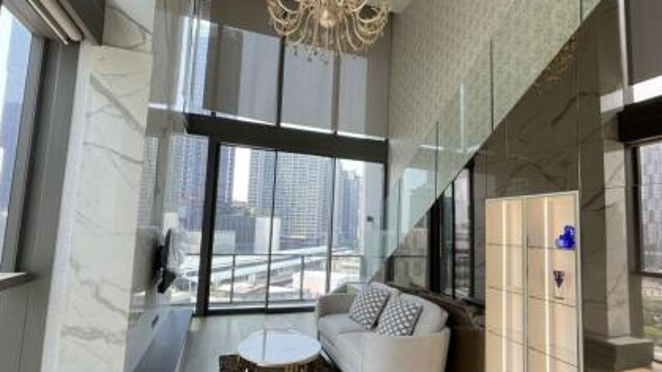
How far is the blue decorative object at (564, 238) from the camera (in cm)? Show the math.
Opposite edges: (566, 224), (566, 249)
Physical size ≈ 17.8 cm
Size in pixels = 249 − 224 = 25 px
Focal length ≈ 350 px
Distance from the camera = focal length × physical size ÷ size in pixels = 350 × 17.8 ÷ 25 = 249.2 cm
